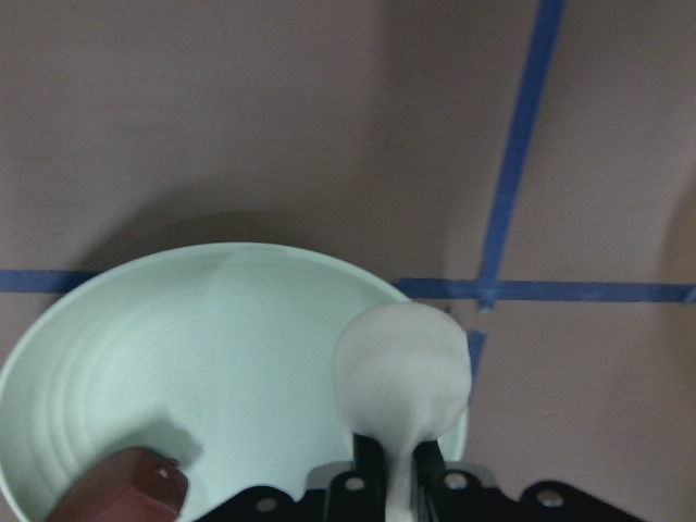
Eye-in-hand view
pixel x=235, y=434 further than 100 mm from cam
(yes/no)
yes
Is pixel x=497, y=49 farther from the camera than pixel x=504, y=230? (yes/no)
no
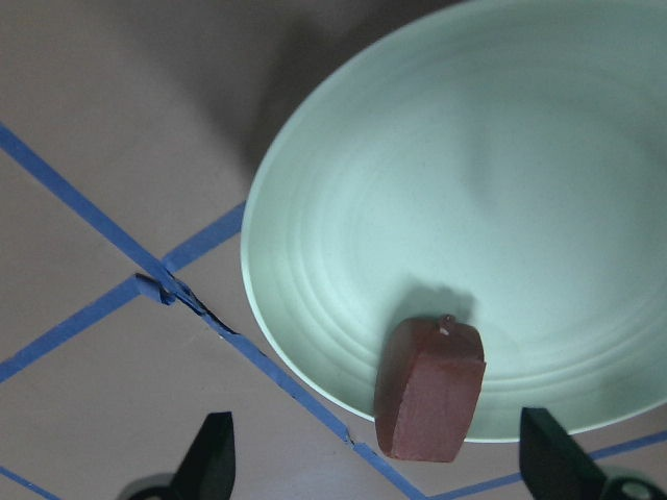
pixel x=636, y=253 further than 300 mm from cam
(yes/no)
no
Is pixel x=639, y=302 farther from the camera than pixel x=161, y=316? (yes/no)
no
